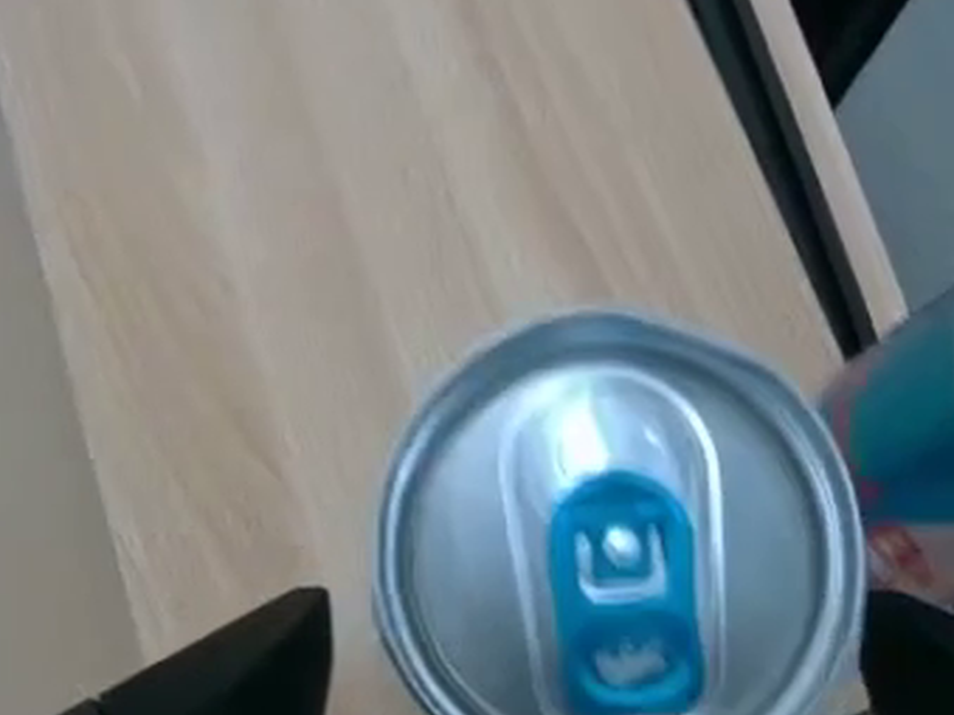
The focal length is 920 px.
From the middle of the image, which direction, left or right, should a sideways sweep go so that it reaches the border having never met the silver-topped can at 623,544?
left
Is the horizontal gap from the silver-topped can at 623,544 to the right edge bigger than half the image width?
no
